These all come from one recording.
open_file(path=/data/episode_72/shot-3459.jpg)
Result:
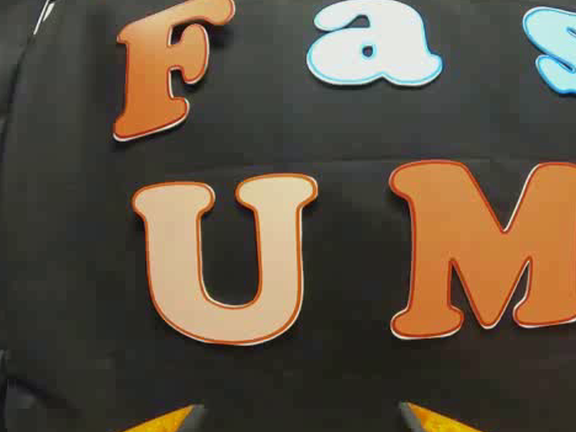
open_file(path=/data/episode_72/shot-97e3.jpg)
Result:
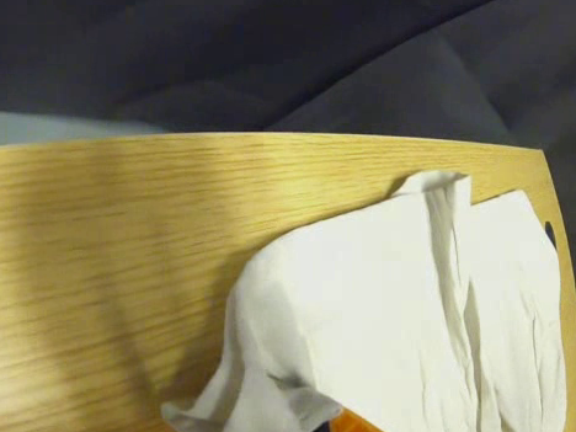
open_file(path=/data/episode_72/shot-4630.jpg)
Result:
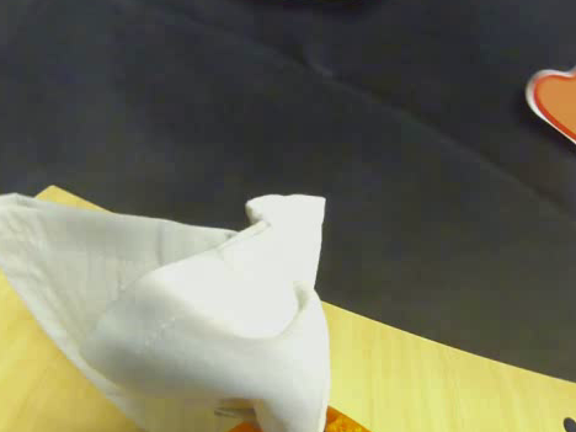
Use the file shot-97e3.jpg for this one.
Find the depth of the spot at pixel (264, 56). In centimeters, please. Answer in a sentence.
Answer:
The spot at pixel (264, 56) sits about 58.8 cm away.
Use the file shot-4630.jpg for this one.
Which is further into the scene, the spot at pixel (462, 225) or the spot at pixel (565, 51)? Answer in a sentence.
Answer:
My answer is the spot at pixel (462, 225).
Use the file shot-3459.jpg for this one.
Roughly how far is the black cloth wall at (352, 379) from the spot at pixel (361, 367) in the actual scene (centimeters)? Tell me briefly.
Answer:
About 2.1 cm, straight-line.
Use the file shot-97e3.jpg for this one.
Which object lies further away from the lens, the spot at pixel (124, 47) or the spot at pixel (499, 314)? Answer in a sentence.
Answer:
The spot at pixel (124, 47) is more distant.
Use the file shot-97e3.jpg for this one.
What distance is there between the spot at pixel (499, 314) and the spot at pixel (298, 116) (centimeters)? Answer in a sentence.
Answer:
I'd say 54.3 cm.
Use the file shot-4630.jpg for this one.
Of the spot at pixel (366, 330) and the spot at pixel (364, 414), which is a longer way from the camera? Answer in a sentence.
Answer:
I'd go with the spot at pixel (366, 330).
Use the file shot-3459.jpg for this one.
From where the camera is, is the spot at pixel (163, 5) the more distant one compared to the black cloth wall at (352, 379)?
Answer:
Yes
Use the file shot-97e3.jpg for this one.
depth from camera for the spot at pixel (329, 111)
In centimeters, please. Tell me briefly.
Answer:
67.4 cm or so.
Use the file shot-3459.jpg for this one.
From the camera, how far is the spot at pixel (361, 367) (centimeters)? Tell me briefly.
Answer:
Estimated at 44.2 cm.
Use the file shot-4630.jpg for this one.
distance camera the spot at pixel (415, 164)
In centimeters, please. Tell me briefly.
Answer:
Roughly 37.7 cm from the viewpoint.
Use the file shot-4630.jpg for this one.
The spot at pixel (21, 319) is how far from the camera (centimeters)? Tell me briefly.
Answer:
35.6 cm.
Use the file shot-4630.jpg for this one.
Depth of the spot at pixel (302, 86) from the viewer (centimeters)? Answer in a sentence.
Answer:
The camera is 35.1 cm from the spot at pixel (302, 86).
